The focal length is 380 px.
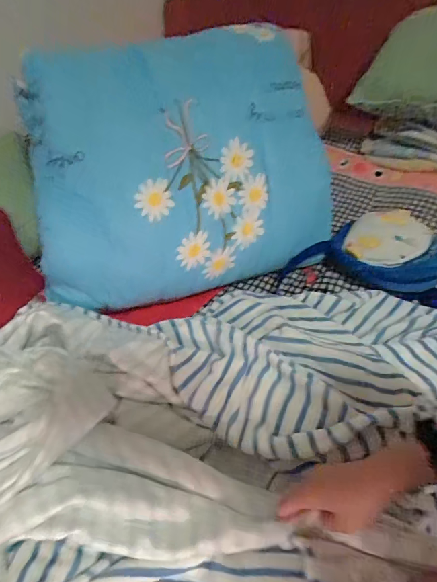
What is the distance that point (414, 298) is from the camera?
87.2 centimetres

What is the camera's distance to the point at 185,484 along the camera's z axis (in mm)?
503

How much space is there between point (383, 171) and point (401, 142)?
9.2 cm

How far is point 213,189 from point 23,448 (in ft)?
1.82

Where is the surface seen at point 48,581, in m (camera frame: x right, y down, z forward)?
(-0.200, 0.341, 0.392)

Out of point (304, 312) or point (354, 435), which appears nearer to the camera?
point (354, 435)

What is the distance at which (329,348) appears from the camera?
0.67m

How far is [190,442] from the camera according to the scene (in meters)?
0.61

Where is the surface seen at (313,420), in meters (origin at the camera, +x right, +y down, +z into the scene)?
(0.138, 0.195, 0.562)

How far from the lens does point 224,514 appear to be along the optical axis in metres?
0.48

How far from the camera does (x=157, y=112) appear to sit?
72.6cm

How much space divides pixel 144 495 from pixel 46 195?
542 mm

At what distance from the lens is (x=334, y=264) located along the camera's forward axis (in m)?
0.96

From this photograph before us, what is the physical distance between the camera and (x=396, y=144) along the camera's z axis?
48.75 inches

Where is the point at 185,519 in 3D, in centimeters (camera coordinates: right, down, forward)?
(-4.5, 30.6, 47.3)

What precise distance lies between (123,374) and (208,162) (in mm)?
431

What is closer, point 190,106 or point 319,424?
point 319,424

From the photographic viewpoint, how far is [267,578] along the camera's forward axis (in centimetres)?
42.4

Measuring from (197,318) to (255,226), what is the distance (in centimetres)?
22.3

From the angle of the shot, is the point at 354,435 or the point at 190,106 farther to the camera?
the point at 190,106

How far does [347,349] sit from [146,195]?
45.5cm

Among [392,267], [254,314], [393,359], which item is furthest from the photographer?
[392,267]

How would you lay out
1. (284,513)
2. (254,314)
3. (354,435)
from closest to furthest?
(284,513), (354,435), (254,314)
